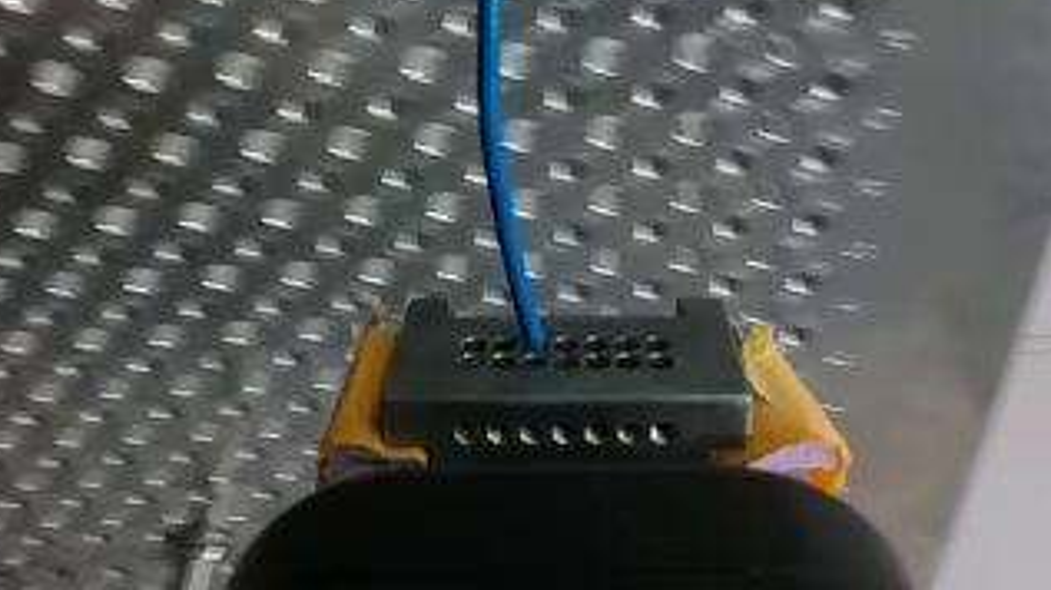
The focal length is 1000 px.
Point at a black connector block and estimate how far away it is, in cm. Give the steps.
Pixel: (628, 396)
Endpoints: (389, 382), (744, 382)
Size in the image = 744 - 389 = 355 px
Actual size: about 4.0 cm
Depth = focal length * actual size / size in the image = 1000 * 4.0 / 355 = 11.3 cm
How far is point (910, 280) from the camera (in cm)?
26.3
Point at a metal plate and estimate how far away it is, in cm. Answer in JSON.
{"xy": [160, 170], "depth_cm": 23.6}
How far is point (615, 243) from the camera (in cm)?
25.3
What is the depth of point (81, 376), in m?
0.279
